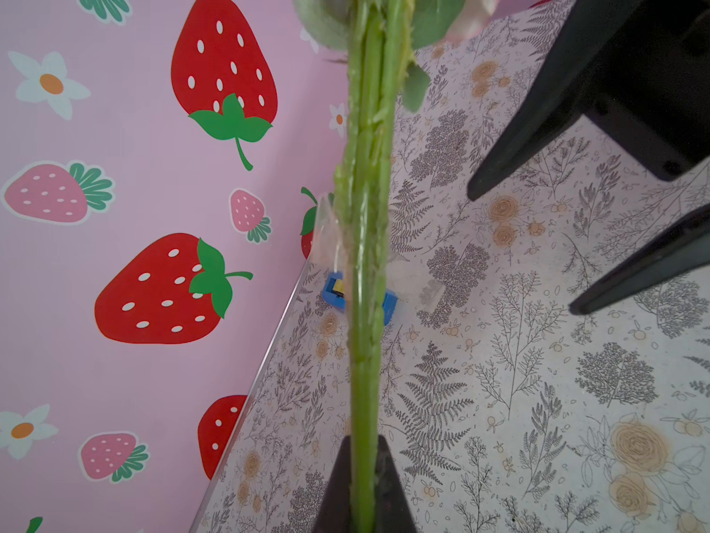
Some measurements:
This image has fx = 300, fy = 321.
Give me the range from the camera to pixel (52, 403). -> From the viewpoint of this photo, pixel (52, 403) is 0.361 m away.
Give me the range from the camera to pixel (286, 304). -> From the viewpoint of this photo, pixel (286, 304) is 0.591 m away.
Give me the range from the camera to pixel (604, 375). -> From the viewpoint of this photo, pixel (604, 375) is 0.288 m away.
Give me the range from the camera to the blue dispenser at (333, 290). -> From the viewpoint of this photo, the blue dispenser at (333, 290) is 0.484 m away.
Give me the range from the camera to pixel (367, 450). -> From the viewpoint of this photo, pixel (367, 450) is 0.063 m away.
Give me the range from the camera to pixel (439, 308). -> From the viewpoint of this photo, pixel (439, 308) is 0.416 m away.
